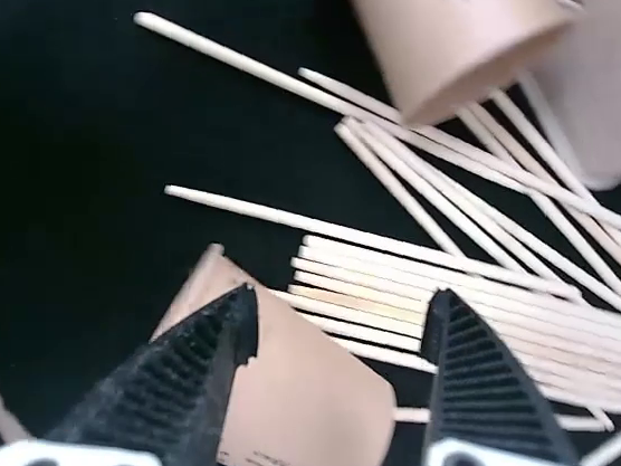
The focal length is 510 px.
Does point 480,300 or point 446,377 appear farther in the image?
point 480,300

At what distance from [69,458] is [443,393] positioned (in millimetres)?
64

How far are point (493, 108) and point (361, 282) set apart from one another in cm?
10.1

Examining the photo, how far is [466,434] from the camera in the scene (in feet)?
0.282

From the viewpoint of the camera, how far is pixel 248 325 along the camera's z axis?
13.1 cm

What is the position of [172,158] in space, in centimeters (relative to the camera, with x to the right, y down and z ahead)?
(-6.0, -3.3, 21.9)

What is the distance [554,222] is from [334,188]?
0.103 metres

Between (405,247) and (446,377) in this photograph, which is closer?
(446,377)

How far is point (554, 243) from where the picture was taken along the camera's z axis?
244mm

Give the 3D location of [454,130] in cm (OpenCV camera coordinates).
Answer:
(6.6, -4.7, 23.6)

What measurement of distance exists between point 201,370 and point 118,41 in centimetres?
16.9

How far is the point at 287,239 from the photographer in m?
0.226

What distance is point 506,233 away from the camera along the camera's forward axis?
0.789 feet

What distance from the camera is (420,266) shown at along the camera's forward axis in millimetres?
235

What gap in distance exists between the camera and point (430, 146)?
9.14 inches

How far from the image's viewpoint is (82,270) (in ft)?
0.697

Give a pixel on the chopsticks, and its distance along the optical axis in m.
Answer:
[475, 293], 0.238 m

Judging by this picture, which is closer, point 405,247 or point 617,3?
point 617,3
